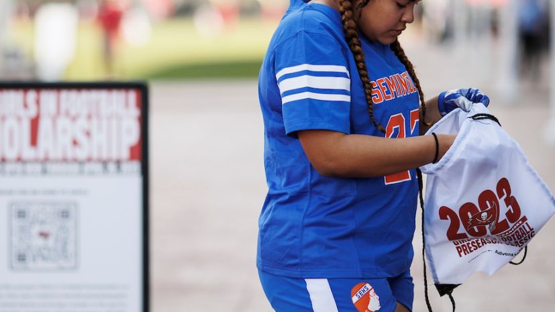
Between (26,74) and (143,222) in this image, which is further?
(26,74)

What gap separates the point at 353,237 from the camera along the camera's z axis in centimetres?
546

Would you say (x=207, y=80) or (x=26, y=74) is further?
(x=207, y=80)

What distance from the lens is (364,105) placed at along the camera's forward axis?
5.37 meters

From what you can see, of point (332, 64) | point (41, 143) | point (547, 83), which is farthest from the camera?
point (547, 83)

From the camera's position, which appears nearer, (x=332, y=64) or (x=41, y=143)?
(x=332, y=64)

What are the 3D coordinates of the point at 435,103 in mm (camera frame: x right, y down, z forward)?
(445, -147, 6233)

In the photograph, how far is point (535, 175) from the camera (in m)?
5.68

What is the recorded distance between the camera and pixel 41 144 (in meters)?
8.54

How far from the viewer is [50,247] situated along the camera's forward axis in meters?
8.58

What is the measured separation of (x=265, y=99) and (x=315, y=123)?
0.44 metres

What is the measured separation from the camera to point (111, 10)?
57.6 meters

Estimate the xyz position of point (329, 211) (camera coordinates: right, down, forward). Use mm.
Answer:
(126, 135, 5417)

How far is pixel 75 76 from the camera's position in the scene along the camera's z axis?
62.0 metres

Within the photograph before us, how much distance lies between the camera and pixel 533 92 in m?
47.2

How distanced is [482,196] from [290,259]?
21.0 inches

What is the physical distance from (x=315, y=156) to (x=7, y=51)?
38.0 m

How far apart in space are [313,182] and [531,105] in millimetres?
35970

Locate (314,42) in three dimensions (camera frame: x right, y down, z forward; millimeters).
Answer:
(87, -267, 5212)

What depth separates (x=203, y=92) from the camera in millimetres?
48695

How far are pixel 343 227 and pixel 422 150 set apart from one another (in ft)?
0.97

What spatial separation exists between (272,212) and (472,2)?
245 feet

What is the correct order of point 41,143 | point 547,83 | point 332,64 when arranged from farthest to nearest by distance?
point 547,83, point 41,143, point 332,64
